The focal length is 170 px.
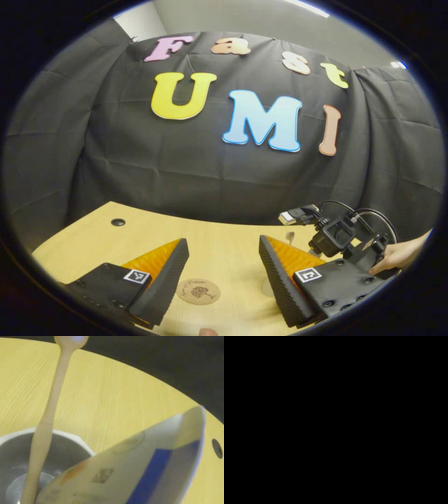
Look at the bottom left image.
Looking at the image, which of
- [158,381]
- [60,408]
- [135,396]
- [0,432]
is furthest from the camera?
[158,381]

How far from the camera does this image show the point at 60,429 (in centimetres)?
20.7

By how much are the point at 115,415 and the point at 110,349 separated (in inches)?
12.04

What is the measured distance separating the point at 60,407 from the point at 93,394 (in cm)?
6.7

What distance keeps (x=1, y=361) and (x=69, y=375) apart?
0.444ft

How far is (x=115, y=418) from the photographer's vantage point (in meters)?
0.26

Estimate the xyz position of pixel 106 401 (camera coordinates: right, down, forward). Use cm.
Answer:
(-0.7, -3.3, 27.3)

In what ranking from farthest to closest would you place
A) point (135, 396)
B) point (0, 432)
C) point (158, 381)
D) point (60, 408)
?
point (158, 381) → point (135, 396) → point (60, 408) → point (0, 432)

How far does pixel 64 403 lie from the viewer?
237 millimetres

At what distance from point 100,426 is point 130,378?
0.579ft

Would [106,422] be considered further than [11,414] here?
Yes

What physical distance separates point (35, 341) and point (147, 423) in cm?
32.1

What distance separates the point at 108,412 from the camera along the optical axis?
0.26 metres

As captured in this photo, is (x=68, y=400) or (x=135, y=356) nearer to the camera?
(x=68, y=400)

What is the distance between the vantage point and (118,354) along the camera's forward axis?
473 millimetres

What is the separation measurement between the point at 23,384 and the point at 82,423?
0.12 meters

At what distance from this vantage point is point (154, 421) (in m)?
0.29

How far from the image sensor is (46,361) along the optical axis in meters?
0.29

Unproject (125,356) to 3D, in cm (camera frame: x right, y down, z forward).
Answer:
(6.1, -21.6, 47.6)

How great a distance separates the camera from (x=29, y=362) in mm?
278

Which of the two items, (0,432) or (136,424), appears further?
(136,424)

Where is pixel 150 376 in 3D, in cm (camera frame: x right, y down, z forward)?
(10.4, -12.4, 40.3)

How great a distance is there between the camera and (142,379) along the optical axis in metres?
0.38
